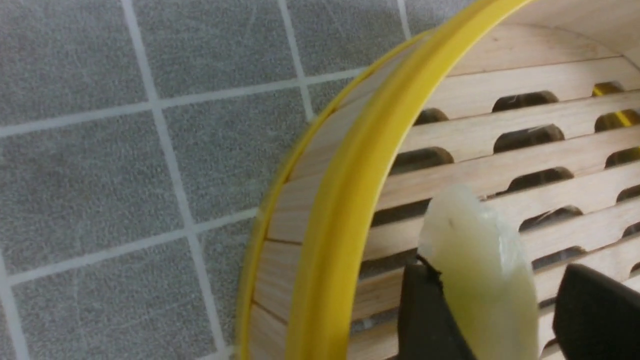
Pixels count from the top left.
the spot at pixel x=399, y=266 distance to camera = 142 millimeters
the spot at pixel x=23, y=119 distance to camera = 126 millimeters
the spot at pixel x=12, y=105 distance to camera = 126 millimeters
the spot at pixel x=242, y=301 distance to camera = 138 millimeters
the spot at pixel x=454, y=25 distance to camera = 119 millimeters
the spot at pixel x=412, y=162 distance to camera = 151 millimeters
